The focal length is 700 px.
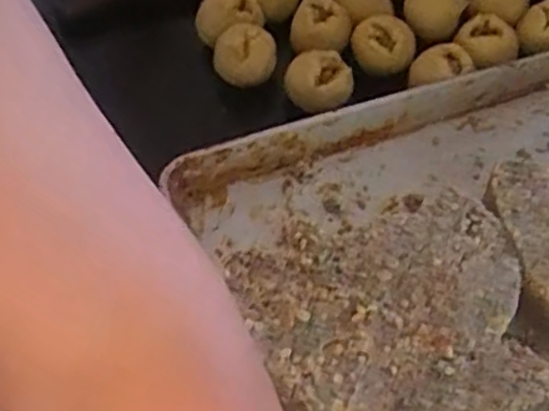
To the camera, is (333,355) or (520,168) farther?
(520,168)

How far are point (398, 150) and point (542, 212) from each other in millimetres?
177

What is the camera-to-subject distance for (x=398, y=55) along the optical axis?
2.606 feet

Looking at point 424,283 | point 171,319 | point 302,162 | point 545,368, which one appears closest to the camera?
point 171,319

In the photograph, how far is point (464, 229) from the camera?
625 millimetres

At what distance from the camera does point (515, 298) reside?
0.580 metres

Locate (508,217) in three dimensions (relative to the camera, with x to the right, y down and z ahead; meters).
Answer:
(0.218, 0.011, 0.636)

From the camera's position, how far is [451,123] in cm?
77.1

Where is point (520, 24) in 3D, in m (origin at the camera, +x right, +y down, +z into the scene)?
(0.304, -0.223, 0.855)

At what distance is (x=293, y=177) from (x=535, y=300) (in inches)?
10.79

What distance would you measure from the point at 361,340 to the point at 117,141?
331 millimetres

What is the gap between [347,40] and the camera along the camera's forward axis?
814 mm

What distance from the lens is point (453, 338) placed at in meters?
0.556

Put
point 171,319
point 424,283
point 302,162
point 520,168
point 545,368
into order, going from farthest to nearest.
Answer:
1. point 302,162
2. point 520,168
3. point 424,283
4. point 545,368
5. point 171,319

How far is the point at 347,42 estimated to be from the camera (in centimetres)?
81.1

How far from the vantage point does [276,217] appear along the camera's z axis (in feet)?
2.313

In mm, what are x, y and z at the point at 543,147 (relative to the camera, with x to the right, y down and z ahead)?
(298, -64, 760)

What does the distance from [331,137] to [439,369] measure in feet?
0.960

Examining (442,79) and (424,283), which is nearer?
(424,283)

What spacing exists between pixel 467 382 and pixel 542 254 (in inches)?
5.71

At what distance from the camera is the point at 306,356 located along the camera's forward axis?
1.802 ft

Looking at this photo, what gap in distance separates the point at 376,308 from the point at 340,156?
22.5cm
